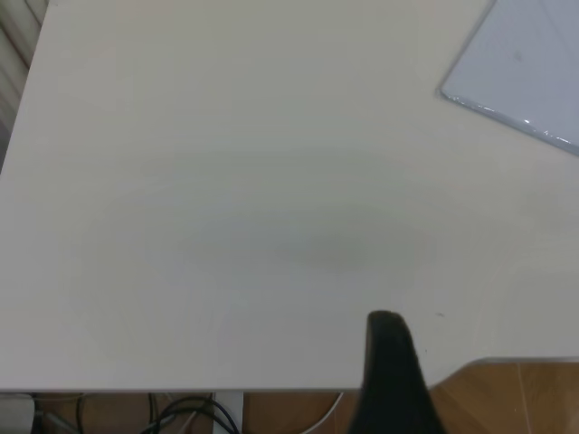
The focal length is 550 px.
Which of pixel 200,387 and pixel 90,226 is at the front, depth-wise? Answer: It's pixel 200,387.
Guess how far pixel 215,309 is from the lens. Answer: About 466 millimeters from the camera.
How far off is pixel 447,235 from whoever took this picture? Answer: About 489 millimeters.
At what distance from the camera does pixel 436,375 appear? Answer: Close to 429 millimeters.
